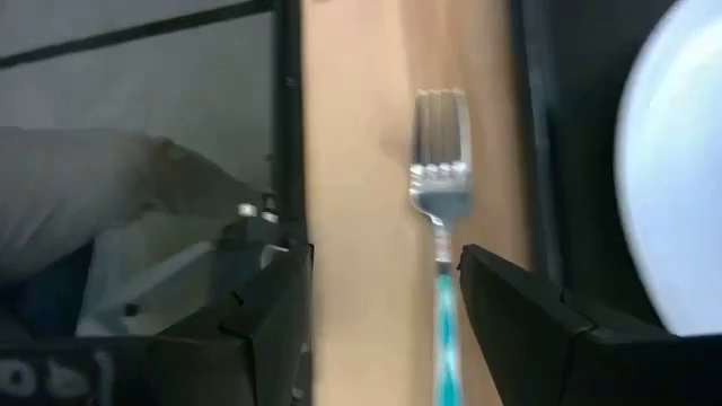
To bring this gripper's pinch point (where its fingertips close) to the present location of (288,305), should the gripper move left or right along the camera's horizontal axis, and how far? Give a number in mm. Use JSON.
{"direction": "left", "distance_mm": 26}

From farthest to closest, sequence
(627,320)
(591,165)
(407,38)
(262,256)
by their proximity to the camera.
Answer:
(407,38) > (591,165) > (262,256) > (627,320)

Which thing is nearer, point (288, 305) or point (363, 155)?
point (288, 305)

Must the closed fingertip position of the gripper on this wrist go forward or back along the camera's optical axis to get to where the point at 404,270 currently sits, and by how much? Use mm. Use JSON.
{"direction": "forward", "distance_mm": 71}

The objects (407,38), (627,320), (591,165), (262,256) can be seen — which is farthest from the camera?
(407,38)

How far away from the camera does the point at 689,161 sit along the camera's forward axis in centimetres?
16.2

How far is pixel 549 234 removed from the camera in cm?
15.4

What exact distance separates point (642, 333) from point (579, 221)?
12.2cm

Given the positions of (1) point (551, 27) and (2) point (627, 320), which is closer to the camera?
(2) point (627, 320)

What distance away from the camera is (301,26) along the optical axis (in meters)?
0.231

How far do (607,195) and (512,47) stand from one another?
0.295ft

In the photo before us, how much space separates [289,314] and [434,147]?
134mm

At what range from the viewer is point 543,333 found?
6.9cm

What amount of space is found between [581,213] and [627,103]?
51 mm

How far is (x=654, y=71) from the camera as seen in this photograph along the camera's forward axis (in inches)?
6.33

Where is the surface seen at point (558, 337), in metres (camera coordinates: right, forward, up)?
(0.035, 0.064, -0.024)

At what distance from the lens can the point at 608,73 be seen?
7.28 inches

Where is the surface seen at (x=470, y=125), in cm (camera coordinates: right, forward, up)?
(5.8, 19.2, 4.0)

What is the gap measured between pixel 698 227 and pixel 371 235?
0.142m

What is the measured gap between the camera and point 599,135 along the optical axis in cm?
17.7

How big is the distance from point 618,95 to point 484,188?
0.267 feet

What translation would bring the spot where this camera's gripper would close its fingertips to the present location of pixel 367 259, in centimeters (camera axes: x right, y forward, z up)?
(-0.7, 7.6, -1.1)

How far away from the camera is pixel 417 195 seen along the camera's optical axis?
0.607 ft

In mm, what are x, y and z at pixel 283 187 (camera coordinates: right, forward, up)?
(-42, 204, 8)

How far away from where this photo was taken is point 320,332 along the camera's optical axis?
18.0cm

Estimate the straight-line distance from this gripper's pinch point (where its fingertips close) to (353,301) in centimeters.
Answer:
8.0

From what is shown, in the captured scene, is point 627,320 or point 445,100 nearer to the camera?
point 627,320
